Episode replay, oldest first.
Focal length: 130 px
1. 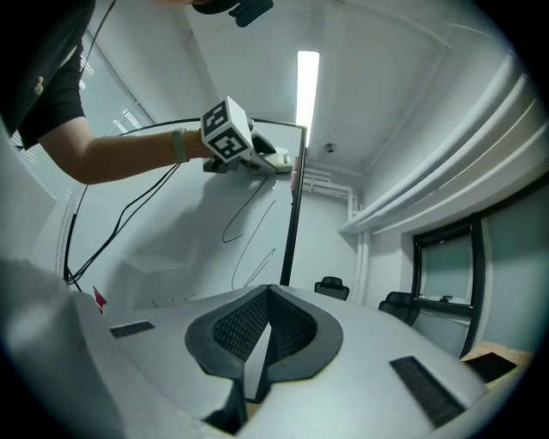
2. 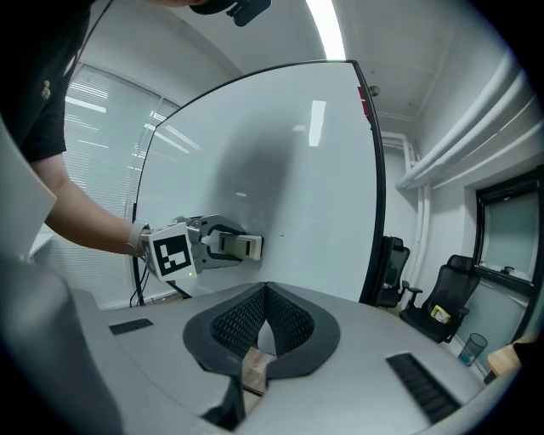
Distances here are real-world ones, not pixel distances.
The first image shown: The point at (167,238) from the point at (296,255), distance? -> 2.30 m
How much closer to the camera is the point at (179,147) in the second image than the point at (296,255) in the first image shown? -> 1.91 m
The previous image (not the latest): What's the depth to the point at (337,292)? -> 1.64 m
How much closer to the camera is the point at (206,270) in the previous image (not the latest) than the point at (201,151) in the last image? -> 0.13 m
